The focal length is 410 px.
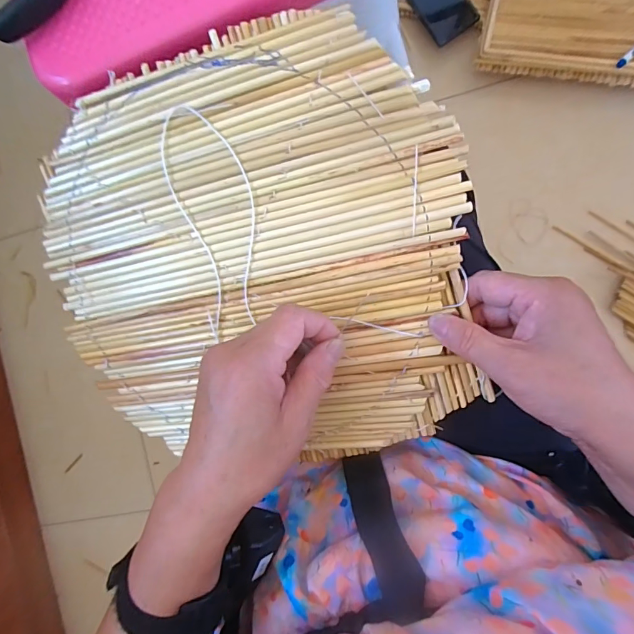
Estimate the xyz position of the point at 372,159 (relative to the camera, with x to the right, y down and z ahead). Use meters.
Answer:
(0.032, -0.093, 0.250)

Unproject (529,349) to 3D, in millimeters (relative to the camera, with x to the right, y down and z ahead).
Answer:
(114, 18, 224)

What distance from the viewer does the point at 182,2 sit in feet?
0.917

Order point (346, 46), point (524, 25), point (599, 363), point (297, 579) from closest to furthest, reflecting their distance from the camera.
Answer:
point (599, 363) < point (346, 46) < point (297, 579) < point (524, 25)

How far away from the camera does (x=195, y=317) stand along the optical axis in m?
0.294

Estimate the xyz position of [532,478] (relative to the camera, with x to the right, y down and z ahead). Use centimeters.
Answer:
(15.8, 12.0, 30.0)

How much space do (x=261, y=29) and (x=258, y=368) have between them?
202 mm

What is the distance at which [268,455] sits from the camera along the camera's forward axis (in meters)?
0.210

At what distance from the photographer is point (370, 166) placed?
0.251 m

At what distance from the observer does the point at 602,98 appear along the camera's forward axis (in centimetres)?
63.0

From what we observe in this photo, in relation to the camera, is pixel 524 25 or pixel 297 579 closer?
pixel 297 579

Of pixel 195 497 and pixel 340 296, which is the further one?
pixel 340 296

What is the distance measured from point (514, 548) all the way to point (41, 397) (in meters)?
0.826

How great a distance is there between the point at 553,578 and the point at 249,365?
19.2cm

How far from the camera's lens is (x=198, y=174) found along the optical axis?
0.268 meters

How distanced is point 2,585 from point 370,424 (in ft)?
2.448

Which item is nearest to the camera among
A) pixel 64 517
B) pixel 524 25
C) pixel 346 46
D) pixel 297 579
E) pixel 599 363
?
pixel 599 363

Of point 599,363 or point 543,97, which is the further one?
point 543,97

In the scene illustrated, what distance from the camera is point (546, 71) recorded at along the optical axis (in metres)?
0.621

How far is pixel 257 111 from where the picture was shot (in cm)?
25.6

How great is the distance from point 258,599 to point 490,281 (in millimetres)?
275

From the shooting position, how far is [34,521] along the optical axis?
713 millimetres

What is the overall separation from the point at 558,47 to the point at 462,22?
0.464ft
